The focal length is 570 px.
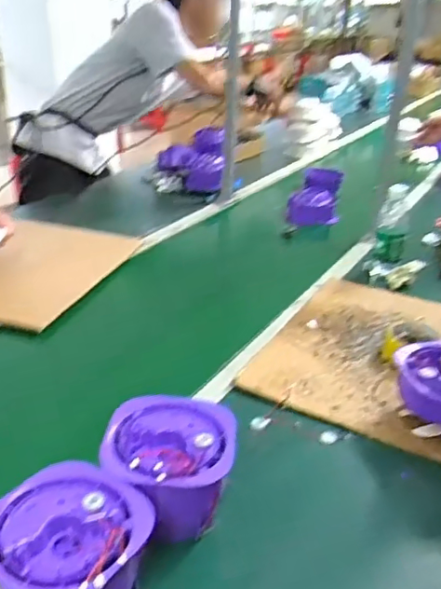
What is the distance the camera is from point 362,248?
140.9cm

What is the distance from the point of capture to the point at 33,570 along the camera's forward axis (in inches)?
18.56

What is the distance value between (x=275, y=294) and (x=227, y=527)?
1251 mm

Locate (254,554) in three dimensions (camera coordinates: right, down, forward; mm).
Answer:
(37, 290, 612)

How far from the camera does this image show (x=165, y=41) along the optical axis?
1.860m

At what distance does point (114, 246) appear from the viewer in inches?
52.17

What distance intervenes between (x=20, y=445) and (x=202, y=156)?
1.096 m

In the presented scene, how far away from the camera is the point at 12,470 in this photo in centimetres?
101.8

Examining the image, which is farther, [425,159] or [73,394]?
[425,159]

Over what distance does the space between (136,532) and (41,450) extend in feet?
2.026

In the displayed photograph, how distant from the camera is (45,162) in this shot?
173.7 centimetres

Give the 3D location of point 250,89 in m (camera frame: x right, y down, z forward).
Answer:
(0.099, -0.687, 1.989)

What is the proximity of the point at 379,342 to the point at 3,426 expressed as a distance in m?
0.698

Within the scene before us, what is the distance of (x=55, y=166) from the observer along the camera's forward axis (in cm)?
175.7

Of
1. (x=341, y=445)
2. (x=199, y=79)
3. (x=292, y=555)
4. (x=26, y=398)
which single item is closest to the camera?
(x=292, y=555)

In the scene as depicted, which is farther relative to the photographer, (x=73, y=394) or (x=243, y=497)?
(x=73, y=394)

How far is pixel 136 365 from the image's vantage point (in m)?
1.079

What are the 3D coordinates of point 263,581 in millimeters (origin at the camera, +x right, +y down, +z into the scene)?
(47, 312, 596)

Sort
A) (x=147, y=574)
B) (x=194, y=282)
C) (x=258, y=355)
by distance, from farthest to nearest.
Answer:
(x=194, y=282)
(x=258, y=355)
(x=147, y=574)

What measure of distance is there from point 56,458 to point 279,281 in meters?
0.982

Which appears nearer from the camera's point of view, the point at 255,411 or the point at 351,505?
the point at 351,505

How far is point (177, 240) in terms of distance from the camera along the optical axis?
2033 millimetres

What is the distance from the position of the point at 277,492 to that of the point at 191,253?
4.658 feet
